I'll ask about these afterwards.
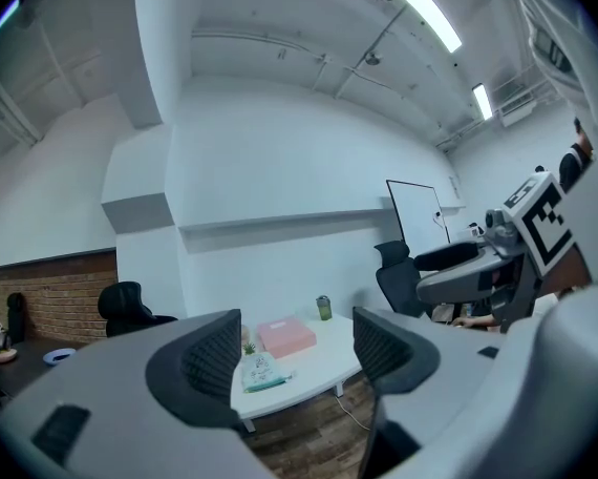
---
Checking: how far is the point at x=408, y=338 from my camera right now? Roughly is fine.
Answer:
Approximately 50 mm
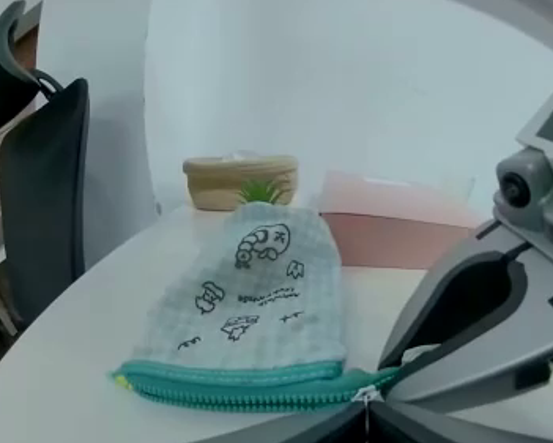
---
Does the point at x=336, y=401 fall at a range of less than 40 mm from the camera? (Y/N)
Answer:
N
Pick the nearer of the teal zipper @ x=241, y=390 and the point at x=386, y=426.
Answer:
The point at x=386, y=426
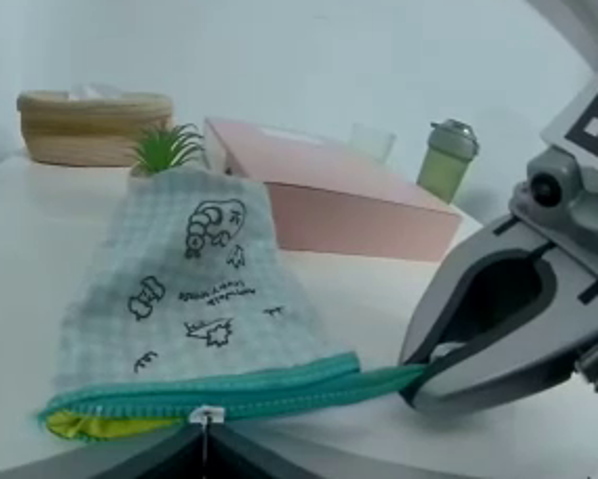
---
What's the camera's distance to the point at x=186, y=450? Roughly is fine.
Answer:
Approximately 77 mm
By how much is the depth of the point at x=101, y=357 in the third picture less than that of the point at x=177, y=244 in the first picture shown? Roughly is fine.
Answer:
661 mm
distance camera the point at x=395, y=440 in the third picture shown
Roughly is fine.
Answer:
Approximately 145 mm
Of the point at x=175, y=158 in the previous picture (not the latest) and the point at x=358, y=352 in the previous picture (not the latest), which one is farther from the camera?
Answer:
The point at x=175, y=158 in the previous picture (not the latest)
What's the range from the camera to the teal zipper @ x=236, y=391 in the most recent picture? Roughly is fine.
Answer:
Approximately 122 mm
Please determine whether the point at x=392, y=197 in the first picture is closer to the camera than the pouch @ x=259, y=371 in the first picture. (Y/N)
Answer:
N
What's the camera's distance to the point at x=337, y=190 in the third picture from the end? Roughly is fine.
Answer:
Approximately 1265 mm
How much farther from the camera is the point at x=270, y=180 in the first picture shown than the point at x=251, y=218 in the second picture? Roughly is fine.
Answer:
849 mm
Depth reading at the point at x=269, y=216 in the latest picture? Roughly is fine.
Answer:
Approximately 225 mm
